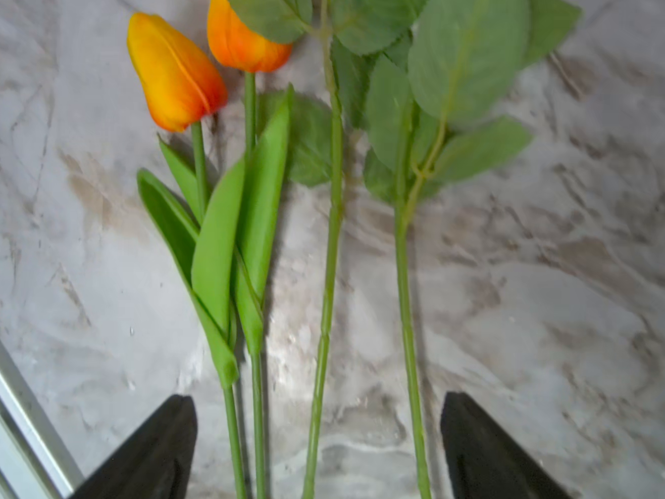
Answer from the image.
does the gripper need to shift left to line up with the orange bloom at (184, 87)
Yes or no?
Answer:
Yes
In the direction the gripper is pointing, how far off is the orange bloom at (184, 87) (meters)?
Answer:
Around 0.084 meters
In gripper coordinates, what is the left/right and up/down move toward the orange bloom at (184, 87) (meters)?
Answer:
Left by 0.057 meters, then up by 0.070 meters
